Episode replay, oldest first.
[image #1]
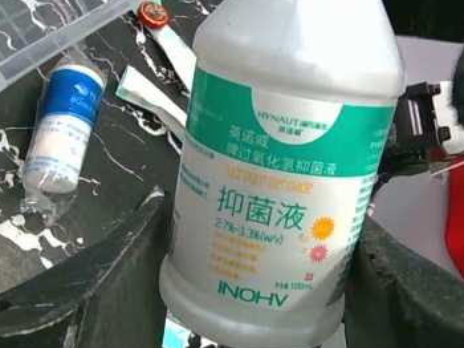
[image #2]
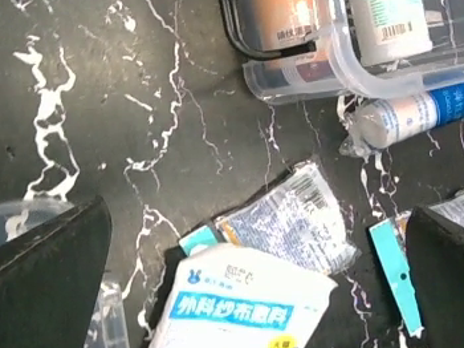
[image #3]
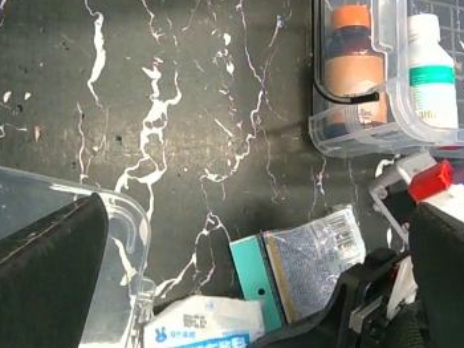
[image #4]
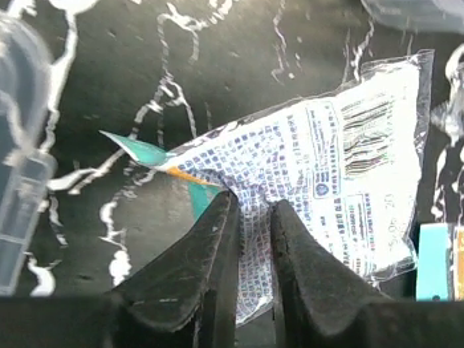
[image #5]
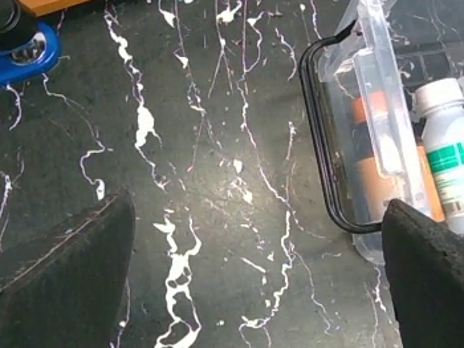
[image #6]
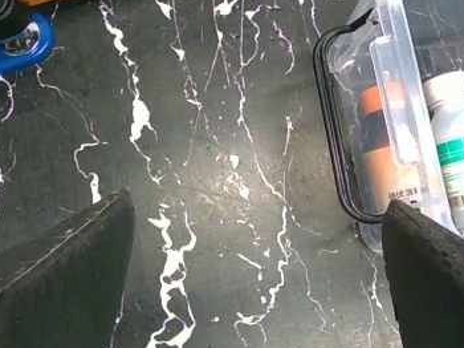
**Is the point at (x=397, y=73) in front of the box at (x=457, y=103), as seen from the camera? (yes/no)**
Yes

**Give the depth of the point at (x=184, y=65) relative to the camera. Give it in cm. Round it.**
35

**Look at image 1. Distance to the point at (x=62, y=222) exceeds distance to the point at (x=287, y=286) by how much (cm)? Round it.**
24

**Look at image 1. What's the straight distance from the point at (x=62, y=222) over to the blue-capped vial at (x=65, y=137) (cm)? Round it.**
6

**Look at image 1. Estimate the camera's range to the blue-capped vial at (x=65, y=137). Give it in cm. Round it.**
32

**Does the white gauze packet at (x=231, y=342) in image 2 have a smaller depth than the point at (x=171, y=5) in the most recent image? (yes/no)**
Yes

